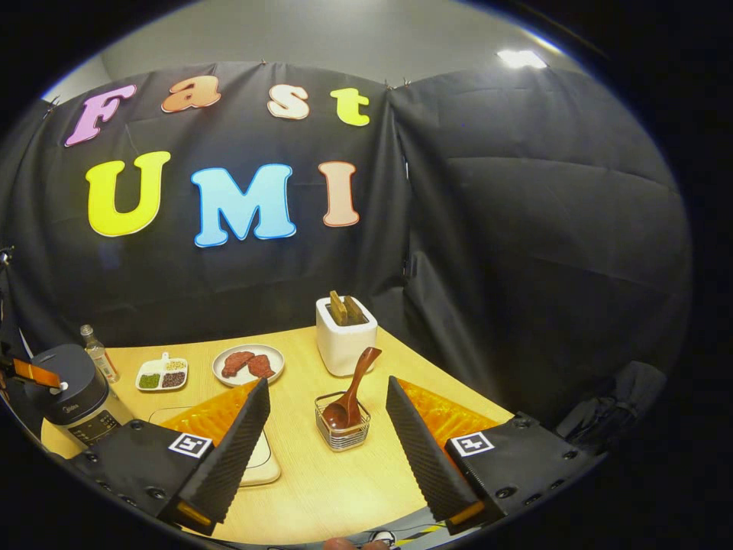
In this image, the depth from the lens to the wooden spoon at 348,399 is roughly fourteen inches.
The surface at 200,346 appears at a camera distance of twenty-five inches.
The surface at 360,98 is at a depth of thirty-eight inches.
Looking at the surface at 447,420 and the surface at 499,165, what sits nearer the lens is the surface at 447,420.
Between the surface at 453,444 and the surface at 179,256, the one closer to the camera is the surface at 453,444.
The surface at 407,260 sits forty-eight inches from the camera.
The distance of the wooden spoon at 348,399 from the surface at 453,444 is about fourteen inches.
